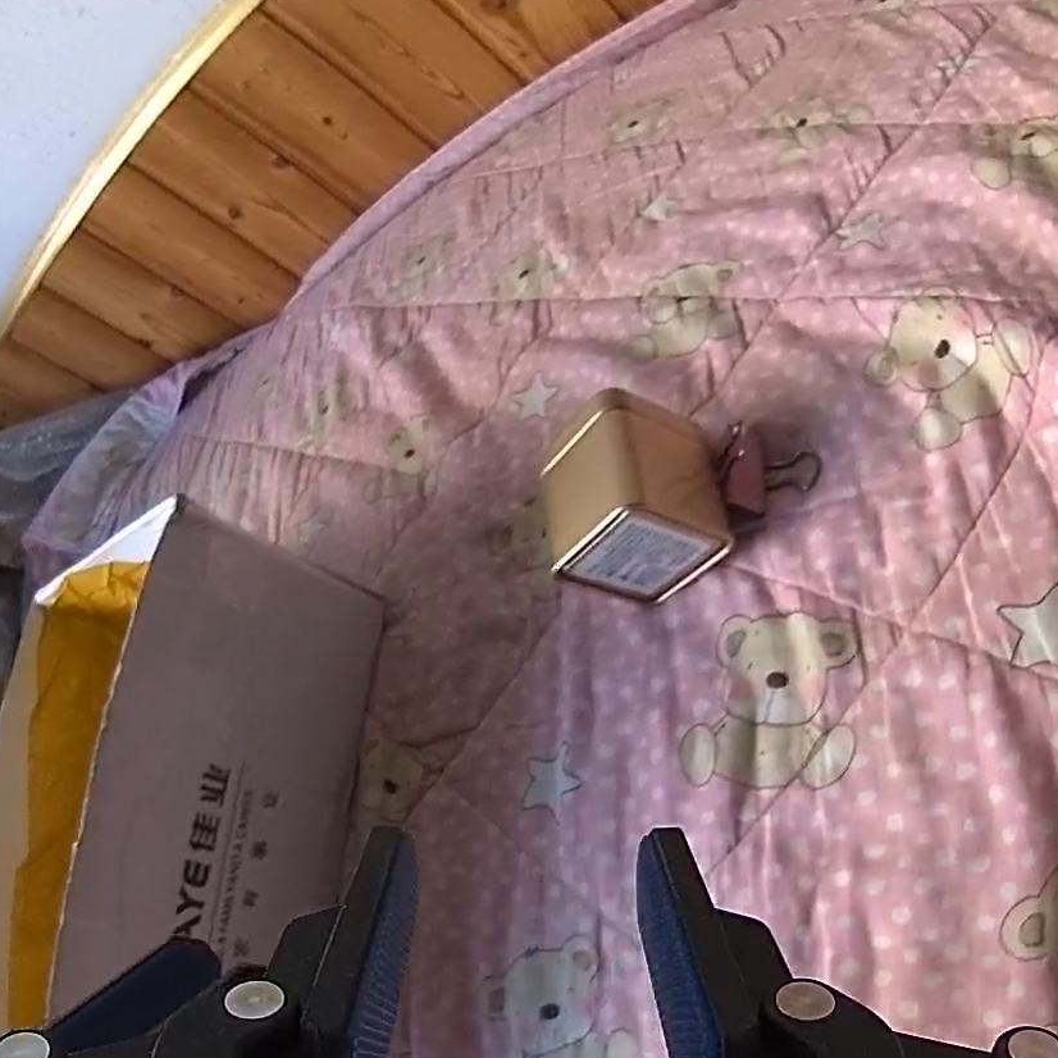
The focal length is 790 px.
<question>Would someone who claims the dark binder clip lies left of the image centre be mistaken?</question>
<answer>yes</answer>
<question>Would a gripper entering from the right border of the photo reach the dark binder clip sooner than one entering from the left border?</question>
<answer>yes</answer>
